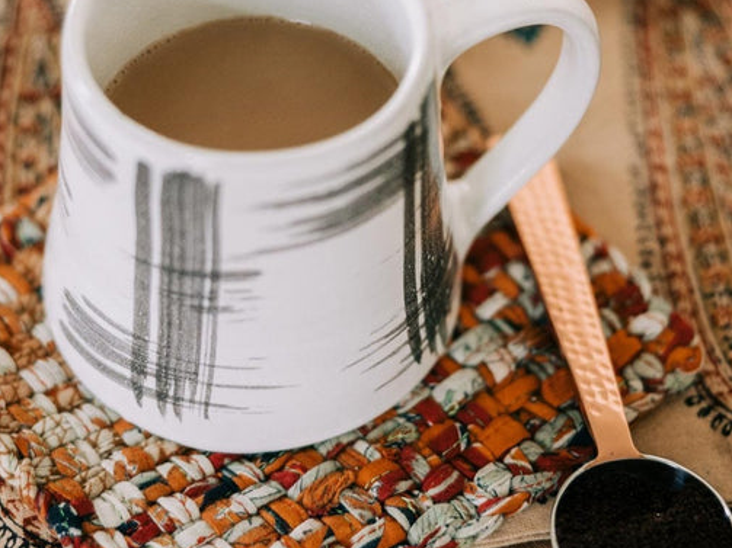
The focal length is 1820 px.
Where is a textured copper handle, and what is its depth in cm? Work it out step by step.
Position in the image: (571, 305)
Opposite edges: (533, 178), (617, 457)
Size in pixels = √((617 − 533)² + (457 − 178)²) = 291 px
Physical size ≈ 7.7 cm
Distance from the camera = focal length × physical size ÷ size in pixels = 1820 × 7.7 ÷ 291 = 48.2 cm
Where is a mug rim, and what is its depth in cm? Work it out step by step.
Position in the image: (259, 156)
Opposite edges: (64, 28), (428, 48)
Size in pixels = √((428 − 64)² + (48 − 28)²) = 365 px
Physical size ≈ 8.1 cm
Distance from the camera = focal length × physical size ÷ size in pixels = 1820 × 8.1 ÷ 365 = 40.4 cm
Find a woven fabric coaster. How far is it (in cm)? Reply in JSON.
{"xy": [274, 512], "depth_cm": 44.7}
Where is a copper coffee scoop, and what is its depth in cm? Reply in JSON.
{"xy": [619, 490], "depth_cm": 44.9}
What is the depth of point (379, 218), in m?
0.412
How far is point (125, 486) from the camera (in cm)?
44.7
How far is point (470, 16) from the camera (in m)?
0.417
